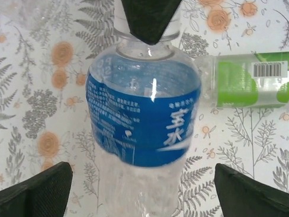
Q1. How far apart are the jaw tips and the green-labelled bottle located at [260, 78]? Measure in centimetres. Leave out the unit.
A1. 17.3

